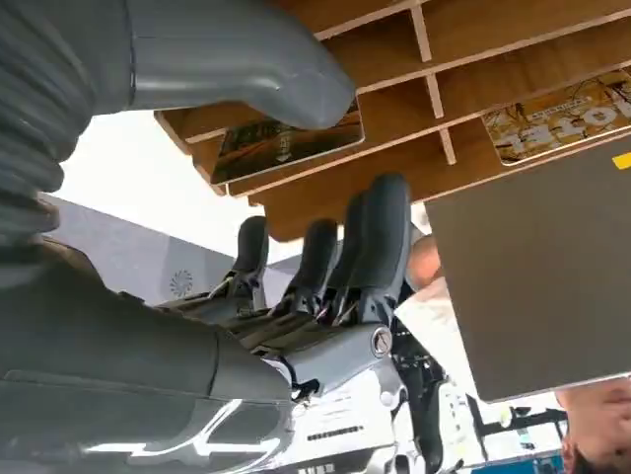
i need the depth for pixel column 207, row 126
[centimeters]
about 16.2 centimeters

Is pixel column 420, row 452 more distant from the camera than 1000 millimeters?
yes

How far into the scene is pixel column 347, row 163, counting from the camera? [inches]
about 8.3 inches

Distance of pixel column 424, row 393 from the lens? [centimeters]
about 187.7 centimeters

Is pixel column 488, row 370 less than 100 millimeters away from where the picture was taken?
no

